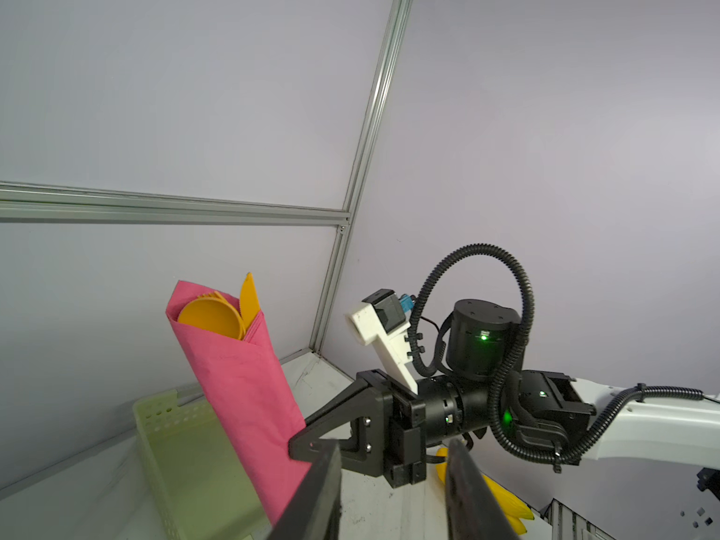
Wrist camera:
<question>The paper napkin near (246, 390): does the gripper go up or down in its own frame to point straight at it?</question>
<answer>down</answer>
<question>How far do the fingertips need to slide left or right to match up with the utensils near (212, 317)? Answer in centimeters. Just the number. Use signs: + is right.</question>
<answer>-13.4</answer>
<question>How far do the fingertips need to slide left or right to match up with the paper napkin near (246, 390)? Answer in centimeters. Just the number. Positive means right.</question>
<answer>-11.1</answer>
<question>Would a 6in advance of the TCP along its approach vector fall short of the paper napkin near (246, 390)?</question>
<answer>No</answer>
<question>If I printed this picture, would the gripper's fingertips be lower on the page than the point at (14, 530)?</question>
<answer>No</answer>
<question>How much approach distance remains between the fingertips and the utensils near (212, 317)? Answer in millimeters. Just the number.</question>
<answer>139</answer>
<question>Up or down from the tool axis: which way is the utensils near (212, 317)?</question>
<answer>down</answer>
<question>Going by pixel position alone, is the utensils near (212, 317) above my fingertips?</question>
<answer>Yes</answer>
